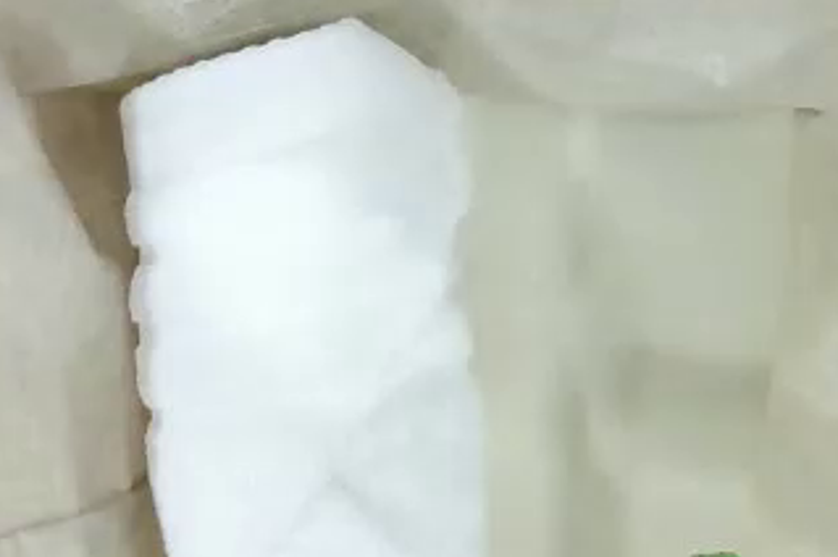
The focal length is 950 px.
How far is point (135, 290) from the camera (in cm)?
22.7
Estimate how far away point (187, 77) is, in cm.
20.2
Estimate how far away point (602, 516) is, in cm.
28.2
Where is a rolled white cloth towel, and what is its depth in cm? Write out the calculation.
Location: (311, 440)
Endpoints: (151, 462), (481, 437)
Span in the image = √((481 − 151)² + (462 − 437)²) = 331 px
Physical span ≈ 8.3 cm
Distance = focal length × physical span ÷ span in the image = 950 × 8.3 ÷ 331 = 23.8 cm
